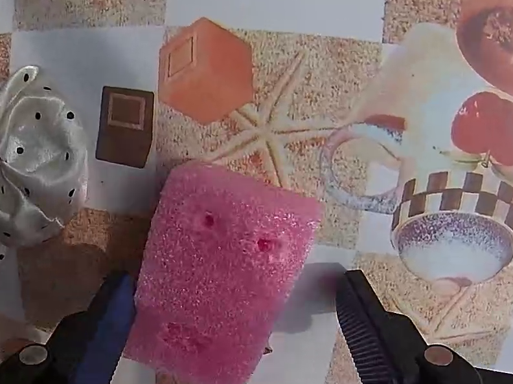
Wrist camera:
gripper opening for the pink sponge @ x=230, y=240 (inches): 1.6
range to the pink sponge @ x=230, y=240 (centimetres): 10.5
